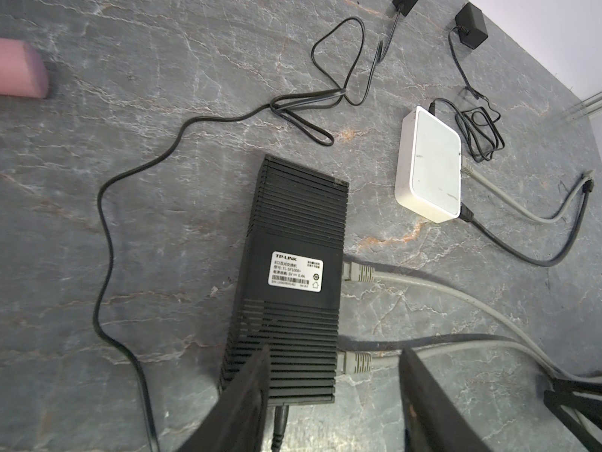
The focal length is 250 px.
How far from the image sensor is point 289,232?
171 mm

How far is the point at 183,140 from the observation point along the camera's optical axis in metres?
0.187

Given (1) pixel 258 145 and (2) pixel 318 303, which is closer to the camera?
(2) pixel 318 303

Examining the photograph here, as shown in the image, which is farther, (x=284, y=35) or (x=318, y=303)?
(x=284, y=35)

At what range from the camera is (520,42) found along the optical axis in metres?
0.490

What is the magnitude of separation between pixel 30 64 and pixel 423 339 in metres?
0.314

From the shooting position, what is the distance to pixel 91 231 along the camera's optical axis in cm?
15.8

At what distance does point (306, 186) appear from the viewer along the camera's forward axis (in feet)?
0.598

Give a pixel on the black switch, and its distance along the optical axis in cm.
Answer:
(291,219), 17.4 cm

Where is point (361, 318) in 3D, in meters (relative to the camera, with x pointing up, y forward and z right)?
(-0.070, 0.205, 0.050)

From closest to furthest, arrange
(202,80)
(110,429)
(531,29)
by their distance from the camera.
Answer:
(110,429)
(202,80)
(531,29)

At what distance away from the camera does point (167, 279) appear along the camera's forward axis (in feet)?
0.541

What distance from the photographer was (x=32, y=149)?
0.157 m

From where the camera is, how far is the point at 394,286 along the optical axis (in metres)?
0.224

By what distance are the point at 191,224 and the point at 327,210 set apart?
9.2cm

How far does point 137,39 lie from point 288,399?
0.245 meters

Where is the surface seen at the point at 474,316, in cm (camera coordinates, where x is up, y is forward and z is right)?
(-9.0, 25.1, 18.4)

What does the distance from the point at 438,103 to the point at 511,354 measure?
0.961 ft
